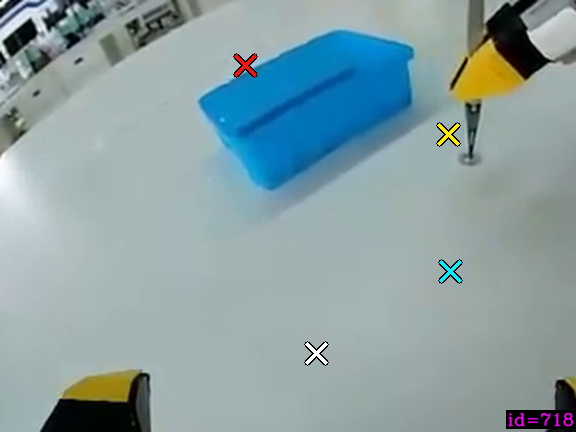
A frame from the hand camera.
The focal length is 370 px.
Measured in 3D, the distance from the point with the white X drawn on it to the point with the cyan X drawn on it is 8.7 cm.
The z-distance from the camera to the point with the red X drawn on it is 50.9 cm.
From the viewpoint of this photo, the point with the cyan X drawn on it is 18.9 cm away.
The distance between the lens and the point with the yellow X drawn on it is 26.3 cm.
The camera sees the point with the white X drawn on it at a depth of 18.7 cm.
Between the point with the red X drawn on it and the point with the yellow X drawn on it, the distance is 35.0 cm.
